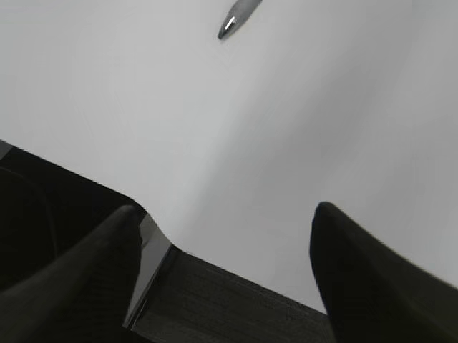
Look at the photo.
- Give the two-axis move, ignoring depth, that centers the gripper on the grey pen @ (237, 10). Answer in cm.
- 1.0 centimeters to the right / 6.6 centimeters up
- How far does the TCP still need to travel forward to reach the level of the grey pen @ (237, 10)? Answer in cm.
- ~13.5 centimeters
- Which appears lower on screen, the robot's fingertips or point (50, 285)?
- point (50, 285)
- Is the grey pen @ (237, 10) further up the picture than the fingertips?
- yes
